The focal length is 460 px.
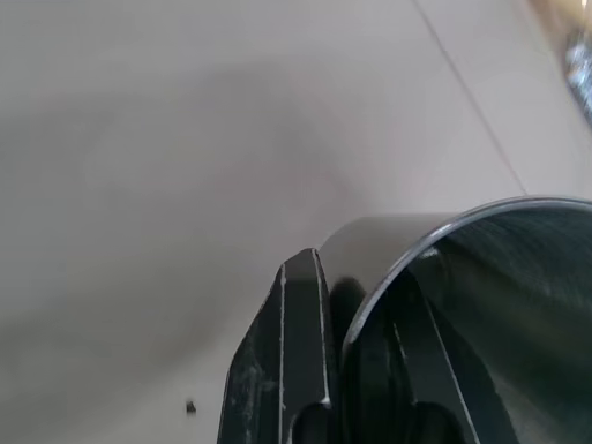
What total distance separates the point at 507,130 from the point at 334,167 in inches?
5.14

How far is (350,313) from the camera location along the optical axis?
0.224 ft

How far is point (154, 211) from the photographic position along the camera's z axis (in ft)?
0.425

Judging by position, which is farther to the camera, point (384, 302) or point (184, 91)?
point (184, 91)

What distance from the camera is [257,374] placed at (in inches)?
2.41

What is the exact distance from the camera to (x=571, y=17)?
0.966 ft

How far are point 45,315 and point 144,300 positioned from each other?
0.077 feet

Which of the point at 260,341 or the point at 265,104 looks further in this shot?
the point at 265,104

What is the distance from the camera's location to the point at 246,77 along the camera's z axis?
161 millimetres

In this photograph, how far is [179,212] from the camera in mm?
133

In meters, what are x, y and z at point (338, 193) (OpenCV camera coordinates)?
(0.016, -0.010, 0.167)

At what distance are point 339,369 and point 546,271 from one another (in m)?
0.053

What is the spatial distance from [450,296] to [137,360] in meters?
0.082

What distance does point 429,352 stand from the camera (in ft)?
0.204

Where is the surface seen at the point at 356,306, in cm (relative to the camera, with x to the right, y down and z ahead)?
(0.9, 1.3, 6.8)

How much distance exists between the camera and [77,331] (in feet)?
0.357

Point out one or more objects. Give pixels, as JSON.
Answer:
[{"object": "cup", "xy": [518, 320]}]

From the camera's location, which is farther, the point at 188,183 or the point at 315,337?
the point at 188,183
